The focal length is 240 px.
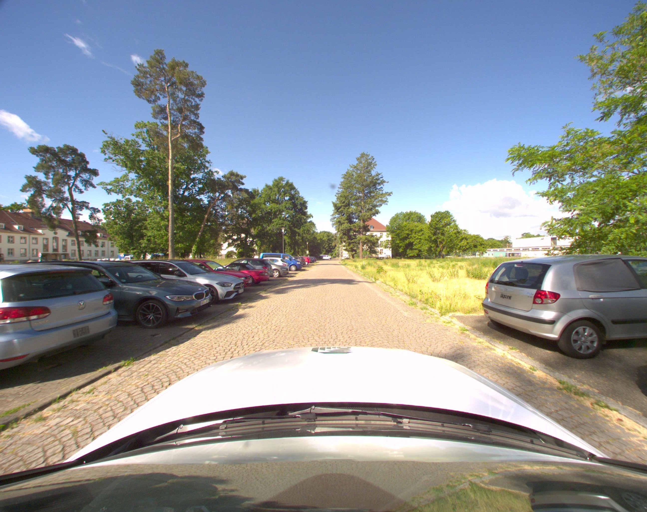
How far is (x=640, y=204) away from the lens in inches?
196

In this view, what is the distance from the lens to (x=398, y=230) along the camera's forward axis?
71627 mm

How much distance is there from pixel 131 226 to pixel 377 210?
67.9 m

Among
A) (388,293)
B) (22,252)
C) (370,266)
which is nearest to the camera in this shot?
(388,293)

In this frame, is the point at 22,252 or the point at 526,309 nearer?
the point at 526,309

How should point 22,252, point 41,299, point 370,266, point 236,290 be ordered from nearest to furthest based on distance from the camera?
point 41,299 → point 236,290 → point 370,266 → point 22,252

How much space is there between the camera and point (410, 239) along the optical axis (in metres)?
67.8

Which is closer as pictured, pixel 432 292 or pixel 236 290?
pixel 432 292

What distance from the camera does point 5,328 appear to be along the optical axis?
9.40 ft

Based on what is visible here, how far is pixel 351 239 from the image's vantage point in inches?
2691

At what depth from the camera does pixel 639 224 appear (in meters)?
5.59

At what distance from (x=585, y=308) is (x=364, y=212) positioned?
210 feet

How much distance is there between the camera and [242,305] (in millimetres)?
8136

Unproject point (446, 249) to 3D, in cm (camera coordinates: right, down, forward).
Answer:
(2664, -117, 5453)

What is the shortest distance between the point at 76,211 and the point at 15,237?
187ft

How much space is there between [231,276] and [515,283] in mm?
8248

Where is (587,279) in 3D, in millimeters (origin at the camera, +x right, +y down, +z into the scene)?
(3976, 371, 3711)

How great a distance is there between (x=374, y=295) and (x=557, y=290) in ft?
19.4

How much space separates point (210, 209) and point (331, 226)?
111 ft

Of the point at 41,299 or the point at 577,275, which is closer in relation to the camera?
the point at 41,299

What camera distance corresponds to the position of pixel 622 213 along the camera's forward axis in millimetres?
5864

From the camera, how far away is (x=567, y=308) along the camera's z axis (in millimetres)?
3602

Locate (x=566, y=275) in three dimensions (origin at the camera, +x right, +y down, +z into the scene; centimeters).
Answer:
(368, 32, 374)
